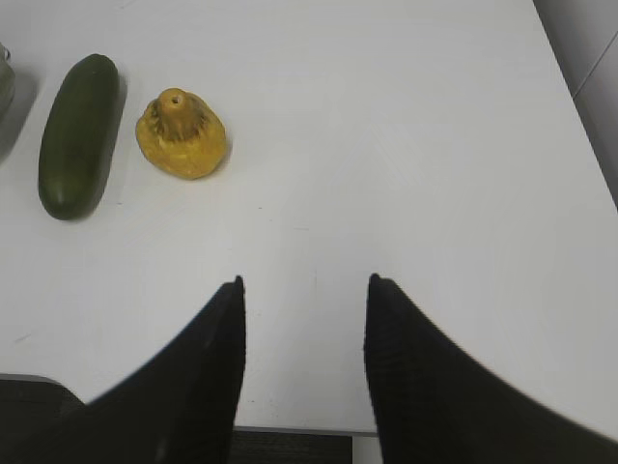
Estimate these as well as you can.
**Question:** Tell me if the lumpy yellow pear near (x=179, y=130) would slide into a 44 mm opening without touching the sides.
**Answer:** no

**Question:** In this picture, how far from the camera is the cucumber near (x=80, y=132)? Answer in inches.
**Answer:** Maybe 15.5 in.

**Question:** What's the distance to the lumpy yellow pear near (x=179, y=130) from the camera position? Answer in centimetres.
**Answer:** Somewhere near 36.7 cm.

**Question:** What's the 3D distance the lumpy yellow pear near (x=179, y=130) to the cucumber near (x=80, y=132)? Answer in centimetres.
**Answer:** The distance is about 9.3 cm.

